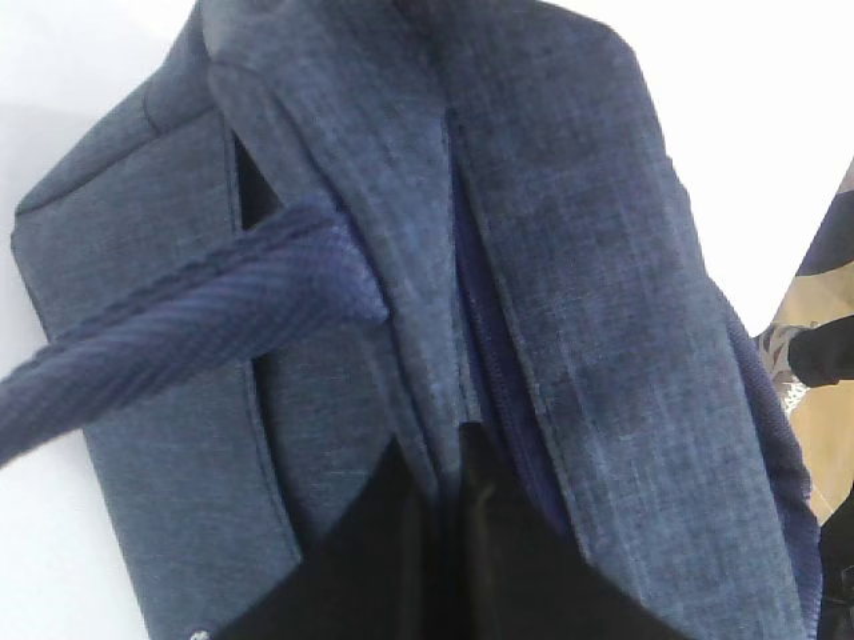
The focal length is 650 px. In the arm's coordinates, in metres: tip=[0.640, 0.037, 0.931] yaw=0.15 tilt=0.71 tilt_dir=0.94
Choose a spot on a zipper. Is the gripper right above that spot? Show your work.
Zipper: at (497, 367)
Where the gripper would land: (218, 426)
Offset right in the picture: about 0.002 m
Offset up in the picture: about 0.023 m
Picture right, in the arm's axes = (cos(yaw), sin(yaw)) = (cos(0.15), sin(0.15)) = (0.989, 0.149)
Picture up, in the arm's axes = (-sin(yaw), cos(yaw)) = (-0.149, 0.989)
Move = offset right * picture right + offset up * picture up = 0.002 * (0.989, 0.149) + 0.023 * (-0.149, 0.989) = (-0.001, 0.023) m
Target = tip + move = (0.640, 0.037) + (-0.001, 0.023) = (0.639, 0.060) m
Length of the move = sqrt((-0.001)^2 + 0.023^2) = 0.023 m
Lined up (within 0.02 m)? 0.023 >= 0.02, so no
